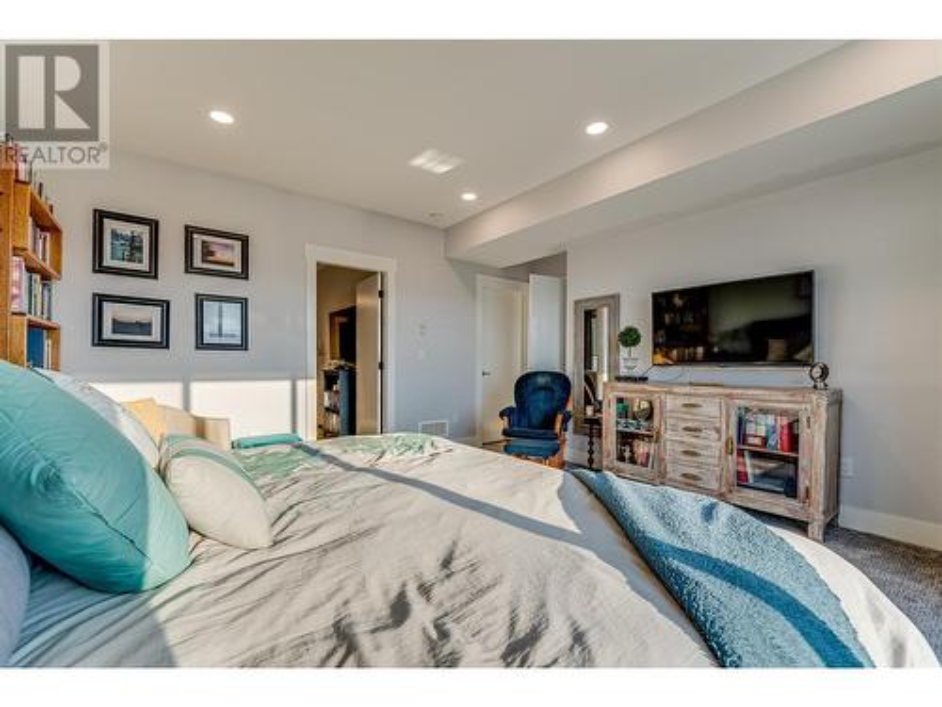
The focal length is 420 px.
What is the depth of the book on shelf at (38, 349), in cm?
231.2
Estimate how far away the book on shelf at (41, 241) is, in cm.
231.8
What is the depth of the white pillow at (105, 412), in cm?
120.7
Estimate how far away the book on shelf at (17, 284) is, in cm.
193.9
